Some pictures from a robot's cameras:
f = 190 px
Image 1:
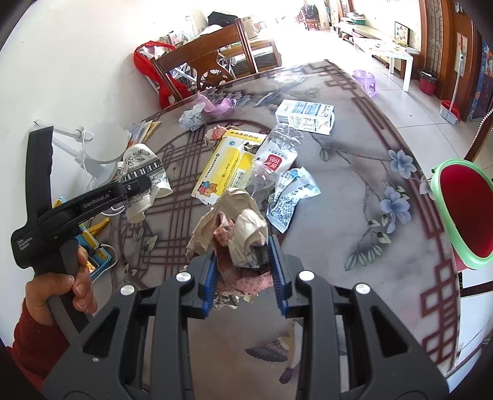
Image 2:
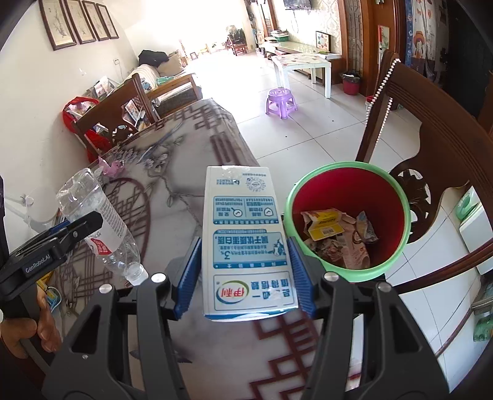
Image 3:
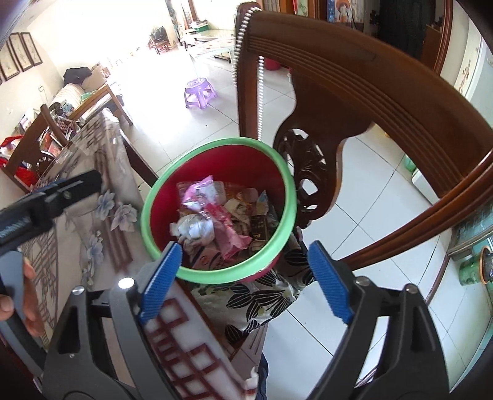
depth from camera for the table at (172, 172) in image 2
~0.434 m

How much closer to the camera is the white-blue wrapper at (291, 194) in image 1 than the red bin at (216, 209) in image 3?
0.054 m

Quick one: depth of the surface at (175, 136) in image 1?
~0.504 m

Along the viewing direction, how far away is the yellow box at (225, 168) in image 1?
~0.292 m

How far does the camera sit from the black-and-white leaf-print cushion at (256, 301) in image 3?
~0.398 m

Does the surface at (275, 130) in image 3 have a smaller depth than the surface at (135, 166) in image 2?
nope

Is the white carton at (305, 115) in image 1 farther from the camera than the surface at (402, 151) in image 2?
nope

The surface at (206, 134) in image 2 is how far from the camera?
~0.494 m

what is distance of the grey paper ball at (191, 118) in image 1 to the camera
~0.452 m

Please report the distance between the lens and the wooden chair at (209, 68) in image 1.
~0.666 m

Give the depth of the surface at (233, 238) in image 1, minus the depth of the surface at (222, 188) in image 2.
-0.028 m

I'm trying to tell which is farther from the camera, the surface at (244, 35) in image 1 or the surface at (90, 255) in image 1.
the surface at (244, 35) in image 1

